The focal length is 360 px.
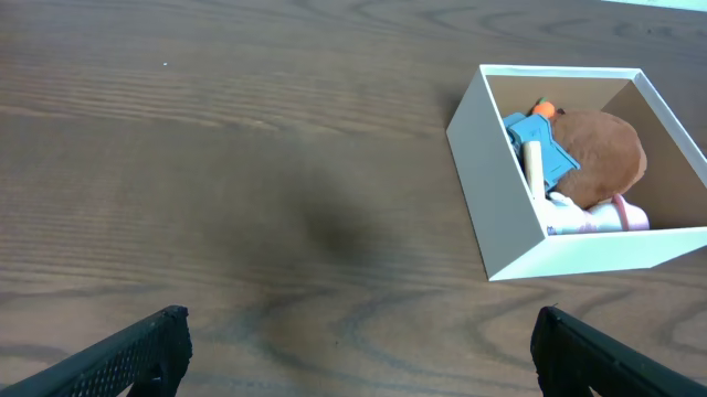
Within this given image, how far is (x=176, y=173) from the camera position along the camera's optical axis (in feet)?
1.195

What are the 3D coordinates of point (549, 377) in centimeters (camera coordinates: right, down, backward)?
(4.8, 4.4, -8.7)

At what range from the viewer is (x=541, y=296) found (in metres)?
0.346

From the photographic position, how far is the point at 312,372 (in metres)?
0.291

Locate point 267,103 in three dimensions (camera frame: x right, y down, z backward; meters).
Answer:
(-0.105, -0.114, -0.425)

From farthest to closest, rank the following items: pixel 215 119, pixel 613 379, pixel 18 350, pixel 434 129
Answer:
1. pixel 434 129
2. pixel 215 119
3. pixel 18 350
4. pixel 613 379

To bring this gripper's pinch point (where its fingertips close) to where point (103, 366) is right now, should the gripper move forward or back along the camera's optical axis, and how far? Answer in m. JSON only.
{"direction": "back", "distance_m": 0.031}

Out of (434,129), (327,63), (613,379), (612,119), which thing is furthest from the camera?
(327,63)

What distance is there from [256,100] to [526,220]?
1.047ft

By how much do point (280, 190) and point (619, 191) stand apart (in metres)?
0.334

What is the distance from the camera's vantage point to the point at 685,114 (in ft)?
1.669

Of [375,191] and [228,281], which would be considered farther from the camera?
[375,191]

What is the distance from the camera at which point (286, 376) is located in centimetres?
28.7

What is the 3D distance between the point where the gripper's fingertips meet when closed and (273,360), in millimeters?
229

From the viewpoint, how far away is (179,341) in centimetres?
9.1

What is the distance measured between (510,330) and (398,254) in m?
0.123

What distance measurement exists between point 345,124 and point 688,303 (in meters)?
0.406

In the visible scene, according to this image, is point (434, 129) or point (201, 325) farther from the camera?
point (434, 129)

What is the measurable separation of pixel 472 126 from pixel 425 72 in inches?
6.13

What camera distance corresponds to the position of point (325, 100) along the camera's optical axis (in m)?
0.437

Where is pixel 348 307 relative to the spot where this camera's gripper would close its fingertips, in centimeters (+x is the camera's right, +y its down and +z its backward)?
(-0.6, 6.2, -22.4)

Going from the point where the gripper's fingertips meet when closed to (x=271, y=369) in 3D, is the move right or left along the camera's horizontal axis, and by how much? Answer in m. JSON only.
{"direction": "left", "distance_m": 0.068}

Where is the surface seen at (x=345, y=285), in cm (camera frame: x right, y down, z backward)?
(-1.0, 7.9, -32.9)

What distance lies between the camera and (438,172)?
0.405m

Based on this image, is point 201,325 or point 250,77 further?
point 250,77

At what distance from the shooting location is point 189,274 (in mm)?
317

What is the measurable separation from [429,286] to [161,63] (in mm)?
408
